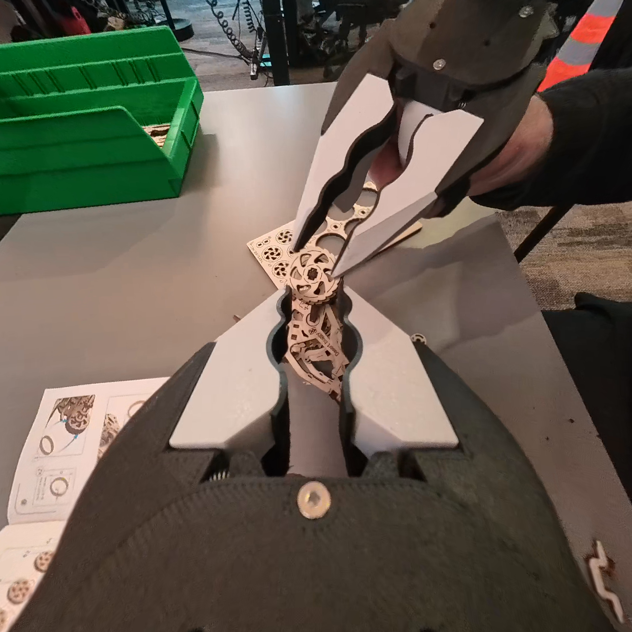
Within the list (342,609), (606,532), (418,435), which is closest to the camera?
(342,609)

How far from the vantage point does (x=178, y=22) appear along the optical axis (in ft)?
8.366

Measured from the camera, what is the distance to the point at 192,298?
0.844ft

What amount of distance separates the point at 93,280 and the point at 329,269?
0.885 feet

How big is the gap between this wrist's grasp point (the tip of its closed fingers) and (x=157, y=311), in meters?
0.183

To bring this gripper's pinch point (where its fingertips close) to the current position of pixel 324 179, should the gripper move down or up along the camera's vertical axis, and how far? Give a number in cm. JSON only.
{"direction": "up", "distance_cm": 5.8}

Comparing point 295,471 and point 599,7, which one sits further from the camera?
point 599,7

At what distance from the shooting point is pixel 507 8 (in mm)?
125

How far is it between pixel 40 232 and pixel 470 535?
18.38 inches

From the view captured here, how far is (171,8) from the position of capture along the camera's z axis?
299.7 centimetres

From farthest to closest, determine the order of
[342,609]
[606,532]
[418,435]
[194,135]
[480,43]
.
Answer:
[194,135]
[606,532]
[480,43]
[418,435]
[342,609]

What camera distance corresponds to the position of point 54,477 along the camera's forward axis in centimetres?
18.0

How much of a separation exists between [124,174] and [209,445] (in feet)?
1.173

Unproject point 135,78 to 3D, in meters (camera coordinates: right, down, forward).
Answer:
(-0.255, -0.336, 0.374)

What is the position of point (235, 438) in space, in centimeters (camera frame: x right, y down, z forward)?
(-1.9, 2.9, 6.4)

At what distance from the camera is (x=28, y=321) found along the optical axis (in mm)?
256

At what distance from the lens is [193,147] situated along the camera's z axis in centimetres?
38.5

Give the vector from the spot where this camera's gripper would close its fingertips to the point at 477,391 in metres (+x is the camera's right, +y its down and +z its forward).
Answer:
(0.121, 0.073, 0.048)

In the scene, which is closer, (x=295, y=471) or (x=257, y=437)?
(x=257, y=437)

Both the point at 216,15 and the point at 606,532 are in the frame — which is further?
the point at 216,15

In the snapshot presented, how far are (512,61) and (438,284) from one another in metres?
0.155

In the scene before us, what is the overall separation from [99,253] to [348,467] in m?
0.334

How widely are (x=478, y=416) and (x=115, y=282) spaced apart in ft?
1.074

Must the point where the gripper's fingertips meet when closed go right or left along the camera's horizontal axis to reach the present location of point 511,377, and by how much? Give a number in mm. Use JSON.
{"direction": "right", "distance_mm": 149}

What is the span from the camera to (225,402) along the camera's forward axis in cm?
7.2

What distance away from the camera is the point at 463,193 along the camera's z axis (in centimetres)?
15.9

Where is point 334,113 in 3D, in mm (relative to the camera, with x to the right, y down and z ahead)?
(10, -112, 146)
